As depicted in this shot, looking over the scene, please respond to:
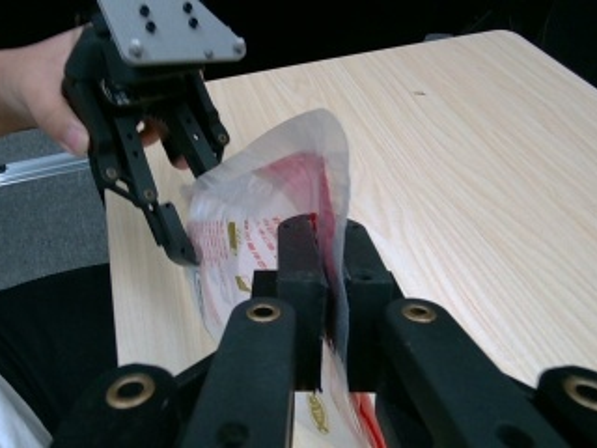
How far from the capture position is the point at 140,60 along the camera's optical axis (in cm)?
17.3

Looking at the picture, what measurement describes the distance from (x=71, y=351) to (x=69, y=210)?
0.918 metres

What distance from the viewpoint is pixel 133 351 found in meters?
0.295

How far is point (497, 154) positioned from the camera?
43.9cm

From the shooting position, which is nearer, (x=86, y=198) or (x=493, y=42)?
(x=493, y=42)

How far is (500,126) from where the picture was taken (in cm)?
46.9

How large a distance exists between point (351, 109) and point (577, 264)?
10.85 inches

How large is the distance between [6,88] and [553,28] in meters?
1.561

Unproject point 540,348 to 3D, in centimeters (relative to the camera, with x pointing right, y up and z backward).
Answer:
(17.9, -9.2, -30.6)

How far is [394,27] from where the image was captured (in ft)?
4.393

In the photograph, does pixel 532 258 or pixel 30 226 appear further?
pixel 30 226

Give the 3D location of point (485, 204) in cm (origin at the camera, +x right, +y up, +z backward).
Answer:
(17.8, 1.9, -39.3)

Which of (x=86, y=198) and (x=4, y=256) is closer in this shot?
(x=4, y=256)

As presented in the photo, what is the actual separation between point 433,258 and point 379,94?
241 mm

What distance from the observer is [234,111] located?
1.560ft

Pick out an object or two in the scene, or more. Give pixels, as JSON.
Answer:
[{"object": "bag", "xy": [280, 187]}]

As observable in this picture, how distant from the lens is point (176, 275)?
0.336 metres

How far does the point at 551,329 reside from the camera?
315 millimetres
